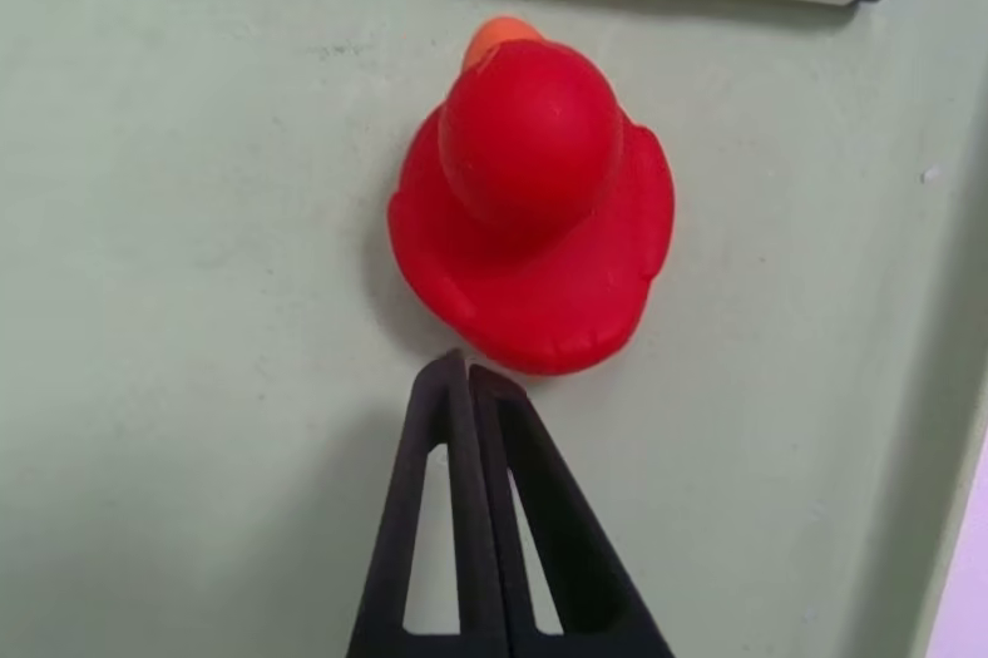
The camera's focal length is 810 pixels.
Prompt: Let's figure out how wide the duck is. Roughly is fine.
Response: 5 centimetres

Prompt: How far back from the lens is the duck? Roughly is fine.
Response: 11 centimetres

